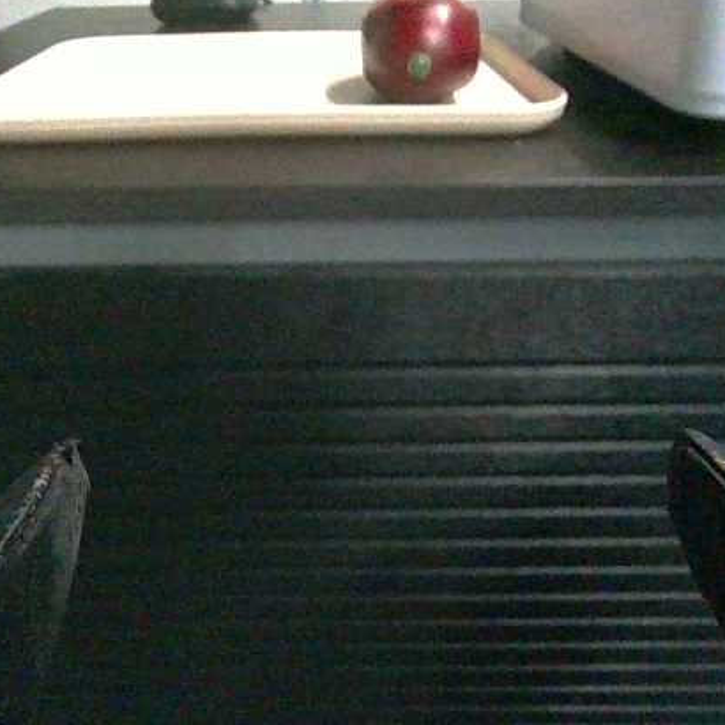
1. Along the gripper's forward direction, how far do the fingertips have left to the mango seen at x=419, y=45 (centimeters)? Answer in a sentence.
Measured along the approach axis, the fingertips are short of the mango seen at x=419, y=45 by 28.5 centimeters.
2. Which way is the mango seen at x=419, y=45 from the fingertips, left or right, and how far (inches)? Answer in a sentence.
The sideways correction needed to align the end effector with the mango seen at x=419, y=45 is 1.8 inches to the right.
